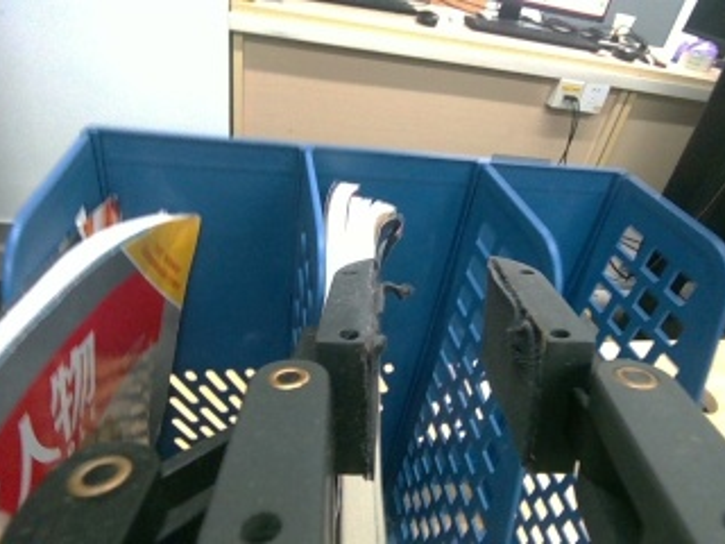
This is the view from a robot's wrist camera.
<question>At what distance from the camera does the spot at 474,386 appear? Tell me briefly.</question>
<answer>The distance from the camera to the spot at 474,386 is 23.1 cm.</answer>
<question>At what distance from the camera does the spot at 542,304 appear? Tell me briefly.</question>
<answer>The distance from the camera to the spot at 542,304 is 8.5 cm.</answer>
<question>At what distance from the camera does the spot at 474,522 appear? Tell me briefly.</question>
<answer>The distance from the camera to the spot at 474,522 is 23.1 cm.</answer>
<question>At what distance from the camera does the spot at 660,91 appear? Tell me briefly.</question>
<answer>The distance from the camera to the spot at 660,91 is 150.6 cm.</answer>
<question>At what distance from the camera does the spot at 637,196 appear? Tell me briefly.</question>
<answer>The distance from the camera to the spot at 637,196 is 23.8 cm.</answer>
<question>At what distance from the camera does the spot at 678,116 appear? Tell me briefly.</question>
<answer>The distance from the camera to the spot at 678,116 is 157.7 cm.</answer>
